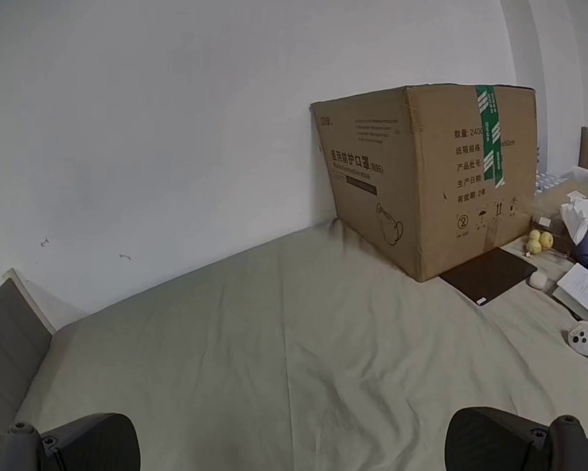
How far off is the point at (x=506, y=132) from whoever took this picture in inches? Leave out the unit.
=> 23.5
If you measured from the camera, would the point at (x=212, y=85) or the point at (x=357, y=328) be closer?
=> point at (x=357, y=328)
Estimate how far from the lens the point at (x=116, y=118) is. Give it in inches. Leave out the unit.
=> 33.7
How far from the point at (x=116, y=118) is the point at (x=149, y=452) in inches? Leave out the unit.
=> 41.7
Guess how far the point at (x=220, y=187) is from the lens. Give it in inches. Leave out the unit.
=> 42.1
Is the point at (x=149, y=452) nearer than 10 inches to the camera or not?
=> no
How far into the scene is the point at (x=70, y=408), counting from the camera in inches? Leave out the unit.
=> 21.1
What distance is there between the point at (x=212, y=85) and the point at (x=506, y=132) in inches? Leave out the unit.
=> 38.1
